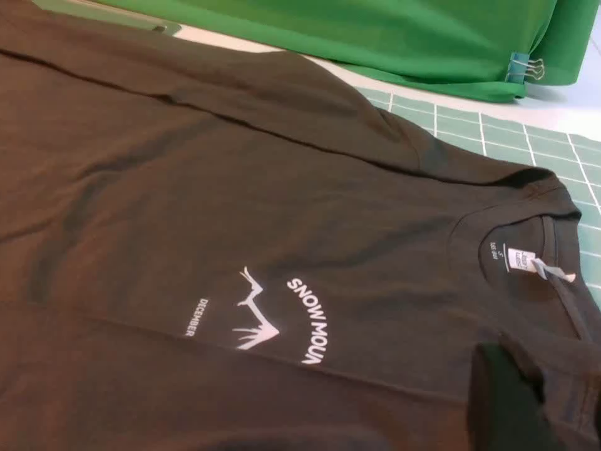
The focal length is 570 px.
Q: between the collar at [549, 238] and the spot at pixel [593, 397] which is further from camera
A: collar at [549, 238]
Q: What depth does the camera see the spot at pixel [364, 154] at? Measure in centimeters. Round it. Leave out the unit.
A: 48
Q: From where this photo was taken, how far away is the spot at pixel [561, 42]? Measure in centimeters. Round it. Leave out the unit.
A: 62
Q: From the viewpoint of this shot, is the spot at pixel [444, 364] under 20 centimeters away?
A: Nope
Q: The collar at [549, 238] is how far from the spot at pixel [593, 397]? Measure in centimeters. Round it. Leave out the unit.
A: 15
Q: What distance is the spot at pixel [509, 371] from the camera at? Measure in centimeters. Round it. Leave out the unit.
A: 9
